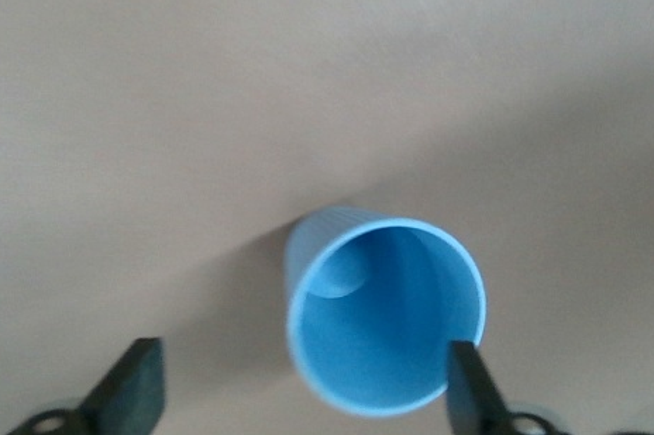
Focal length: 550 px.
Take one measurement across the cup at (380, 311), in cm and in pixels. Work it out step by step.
Physical size: about 7.7 cm
Edge pixels: (288, 311), (485, 311)
Apparent size = 485 - 288 = 197 px
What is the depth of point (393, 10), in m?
0.31
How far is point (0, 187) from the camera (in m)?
0.27
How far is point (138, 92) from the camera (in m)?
0.28
